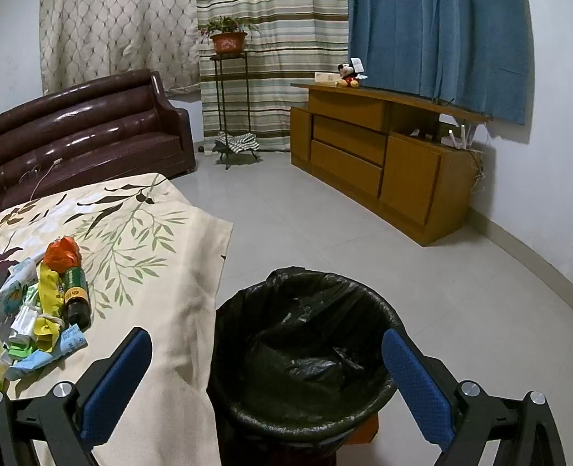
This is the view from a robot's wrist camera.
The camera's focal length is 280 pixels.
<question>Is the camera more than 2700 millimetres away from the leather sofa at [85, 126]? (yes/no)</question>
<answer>No.</answer>
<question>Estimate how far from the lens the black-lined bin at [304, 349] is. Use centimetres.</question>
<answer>39.3 centimetres, roughly.</answer>
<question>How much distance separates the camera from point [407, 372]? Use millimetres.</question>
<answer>Roughly 84 millimetres.</answer>
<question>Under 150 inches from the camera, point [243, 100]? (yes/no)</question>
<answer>Yes.</answer>
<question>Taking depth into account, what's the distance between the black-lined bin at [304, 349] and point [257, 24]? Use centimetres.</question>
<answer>255.1 centimetres or so.</answer>
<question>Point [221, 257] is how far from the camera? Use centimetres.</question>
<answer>Roughly 32.3 centimetres.</answer>
